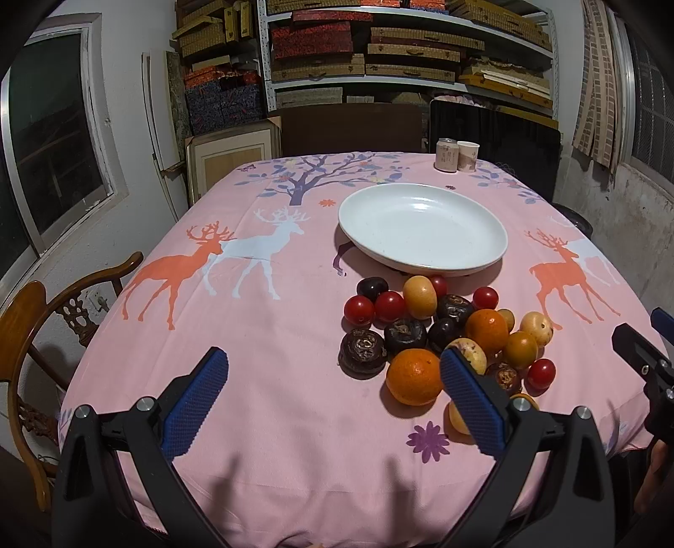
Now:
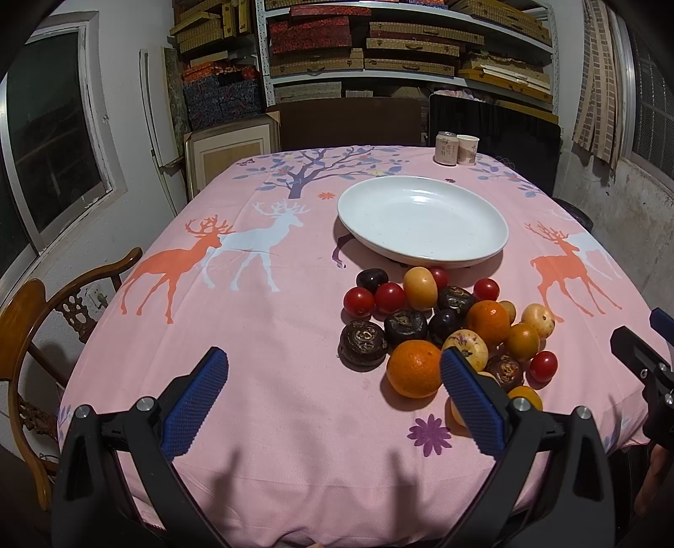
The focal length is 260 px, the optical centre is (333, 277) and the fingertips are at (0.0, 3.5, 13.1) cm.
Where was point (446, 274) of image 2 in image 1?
[445, 282]
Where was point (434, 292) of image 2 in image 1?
[433, 301]
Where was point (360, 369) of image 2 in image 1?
[360, 377]
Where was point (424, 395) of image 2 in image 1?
[423, 403]
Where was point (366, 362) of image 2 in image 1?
[366, 370]
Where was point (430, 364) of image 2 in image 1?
[429, 373]
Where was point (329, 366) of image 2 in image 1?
[329, 374]
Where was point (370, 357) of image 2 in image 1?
[370, 365]
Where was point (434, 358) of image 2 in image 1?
[433, 367]
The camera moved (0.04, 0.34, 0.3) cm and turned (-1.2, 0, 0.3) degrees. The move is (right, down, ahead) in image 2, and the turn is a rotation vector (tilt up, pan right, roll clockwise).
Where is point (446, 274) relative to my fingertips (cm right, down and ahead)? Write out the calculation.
In image 1: (445, 282)
Lens distortion: small
Corrected for the turn = (445, 282) rotated by (1.2, 0, -0.3) degrees = (445, 276)
Disparity in y = 276 - 274 = 2 px, too small to triangulate
Depth ≈ 26.4 cm
Right of the camera ≈ 12.3 cm
Down from the camera ≈ -0.4 cm
From the fingertips = (right, down, depth) - fingertips = (12.3, -0.4, 26.4) - (0.0, 3.5, 13.1) = (12.3, -3.9, 13.3) cm
Between the fingers? no
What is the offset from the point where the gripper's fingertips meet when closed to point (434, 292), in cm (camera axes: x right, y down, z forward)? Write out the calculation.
In image 1: (433, 301)
Lens distortion: small
Corrected for the turn = (433, 301) rotated by (1.2, 0, -0.3) degrees = (433, 295)
Disparity in y = 295 - 292 = 3 px, too small to triangulate
Depth ≈ 23.7 cm
Right of the camera ≈ 9.7 cm
Down from the camera ≈ 1.4 cm
From the fingertips = (right, down, depth) - fingertips = (9.7, 1.4, 23.7) - (0.0, 3.5, 13.1) = (9.7, -2.1, 10.6) cm
Between the fingers? no
